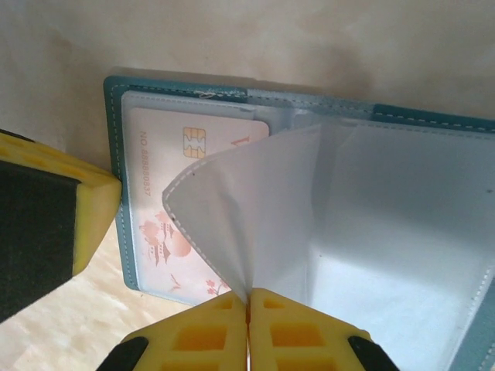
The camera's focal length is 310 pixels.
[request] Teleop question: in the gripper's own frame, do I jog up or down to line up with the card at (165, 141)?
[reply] Move up.
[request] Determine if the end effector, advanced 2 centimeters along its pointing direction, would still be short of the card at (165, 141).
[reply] Yes.
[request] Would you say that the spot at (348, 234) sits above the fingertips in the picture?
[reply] Yes.
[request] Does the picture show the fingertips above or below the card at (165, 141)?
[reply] In the picture, the fingertips are below the card at (165, 141).
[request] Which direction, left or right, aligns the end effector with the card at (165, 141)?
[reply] Left, judging by the image.
